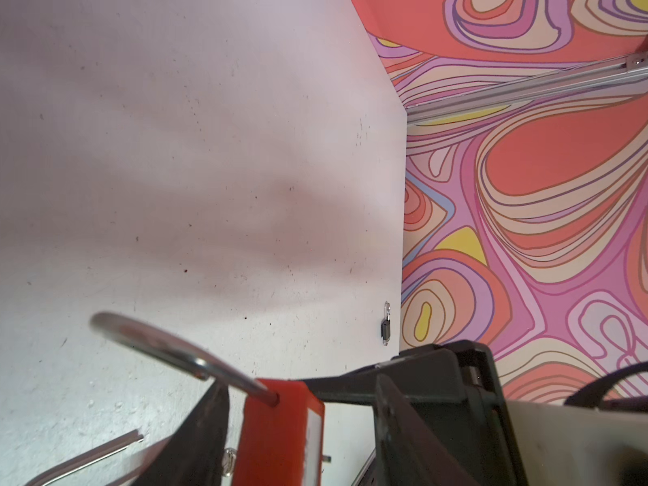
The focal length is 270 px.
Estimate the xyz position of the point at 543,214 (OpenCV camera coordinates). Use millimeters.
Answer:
(473, -59, 634)

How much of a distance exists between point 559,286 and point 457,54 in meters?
0.497

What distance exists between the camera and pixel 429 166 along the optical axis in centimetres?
75.7

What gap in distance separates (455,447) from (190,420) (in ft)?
0.371

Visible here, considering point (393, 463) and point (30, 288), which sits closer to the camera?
point (393, 463)

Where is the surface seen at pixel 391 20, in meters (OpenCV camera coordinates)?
(0.119, -0.377, 0.498)

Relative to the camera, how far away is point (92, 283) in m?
0.134

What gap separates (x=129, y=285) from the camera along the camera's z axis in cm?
14.9

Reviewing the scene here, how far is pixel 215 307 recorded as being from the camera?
204 mm

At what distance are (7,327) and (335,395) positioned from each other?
0.144 meters

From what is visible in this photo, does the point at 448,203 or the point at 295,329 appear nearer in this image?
the point at 295,329

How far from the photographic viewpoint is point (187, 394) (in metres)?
0.184

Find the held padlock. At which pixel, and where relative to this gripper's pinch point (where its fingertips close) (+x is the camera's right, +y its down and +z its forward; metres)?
(273, 429), offset (-0.007, 0.006, -0.009)

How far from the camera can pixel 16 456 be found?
11.1cm

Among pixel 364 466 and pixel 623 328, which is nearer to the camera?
pixel 364 466

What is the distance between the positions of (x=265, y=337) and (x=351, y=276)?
8.06 inches

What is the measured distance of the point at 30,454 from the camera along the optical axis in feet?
0.376

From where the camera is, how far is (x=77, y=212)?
0.417 ft
